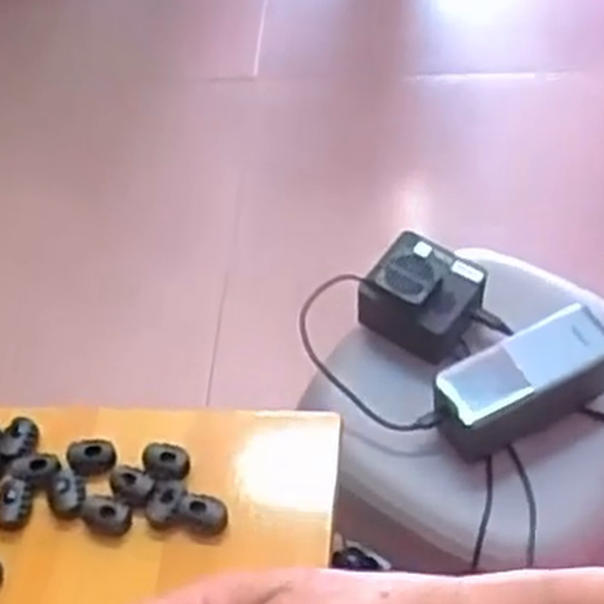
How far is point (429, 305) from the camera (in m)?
0.73
